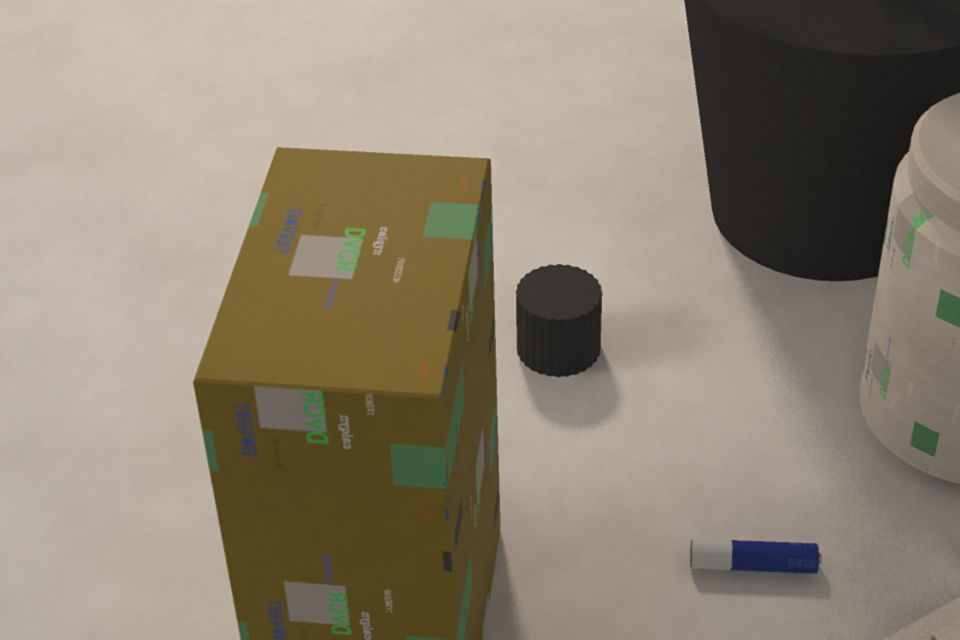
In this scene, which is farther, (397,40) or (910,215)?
(397,40)

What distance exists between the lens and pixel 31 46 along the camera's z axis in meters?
0.88

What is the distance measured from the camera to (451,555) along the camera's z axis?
1.581 feet

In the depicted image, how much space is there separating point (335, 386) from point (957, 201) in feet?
0.76

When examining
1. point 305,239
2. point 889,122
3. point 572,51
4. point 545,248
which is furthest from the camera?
point 572,51

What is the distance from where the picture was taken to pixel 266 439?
0.46 metres

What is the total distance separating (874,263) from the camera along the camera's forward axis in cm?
72.0

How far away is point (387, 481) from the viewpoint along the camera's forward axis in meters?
0.47

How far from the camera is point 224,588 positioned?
2.003 ft

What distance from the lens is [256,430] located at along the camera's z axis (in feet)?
1.50

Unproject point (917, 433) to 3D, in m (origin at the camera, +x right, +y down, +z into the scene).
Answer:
(0.157, 0.041, 0.627)

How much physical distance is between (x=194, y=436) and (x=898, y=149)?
29.1 centimetres

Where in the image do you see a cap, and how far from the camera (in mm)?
(558,320), 667 mm

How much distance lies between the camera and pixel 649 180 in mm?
782

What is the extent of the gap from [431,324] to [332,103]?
39.0cm

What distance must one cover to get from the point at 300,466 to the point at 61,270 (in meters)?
0.31

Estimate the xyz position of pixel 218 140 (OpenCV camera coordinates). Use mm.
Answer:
(-122, -84, 813)

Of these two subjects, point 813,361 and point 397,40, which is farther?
point 397,40
